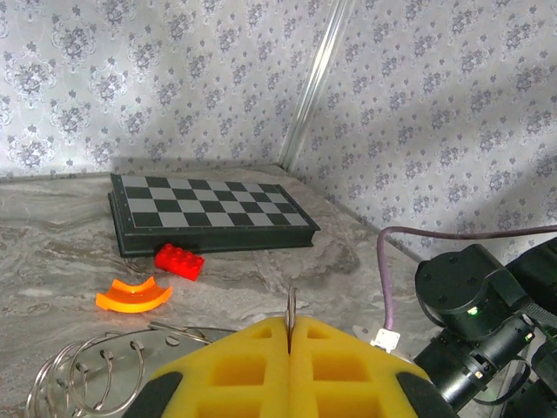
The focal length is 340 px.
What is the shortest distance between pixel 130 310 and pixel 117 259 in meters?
0.104

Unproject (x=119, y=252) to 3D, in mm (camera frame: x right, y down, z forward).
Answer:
(-237, 62, 495)

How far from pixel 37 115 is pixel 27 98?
0.030 metres

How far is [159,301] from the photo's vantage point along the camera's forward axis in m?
0.429

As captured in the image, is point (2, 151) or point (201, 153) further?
point (201, 153)

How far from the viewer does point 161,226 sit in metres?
0.512

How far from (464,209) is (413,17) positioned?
0.457 m

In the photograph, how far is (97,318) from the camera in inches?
15.45

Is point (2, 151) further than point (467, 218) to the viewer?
No

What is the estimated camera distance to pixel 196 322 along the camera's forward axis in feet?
1.424

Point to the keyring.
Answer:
(98, 370)

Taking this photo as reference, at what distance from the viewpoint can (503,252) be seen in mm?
726

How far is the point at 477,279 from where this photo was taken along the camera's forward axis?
0.276m

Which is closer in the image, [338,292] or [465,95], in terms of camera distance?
[338,292]

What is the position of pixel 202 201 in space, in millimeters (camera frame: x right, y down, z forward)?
(-144, -14, 613)

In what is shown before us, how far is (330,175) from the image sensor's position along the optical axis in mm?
998

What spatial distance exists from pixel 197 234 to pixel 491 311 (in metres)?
0.399

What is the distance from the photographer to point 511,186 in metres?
0.704
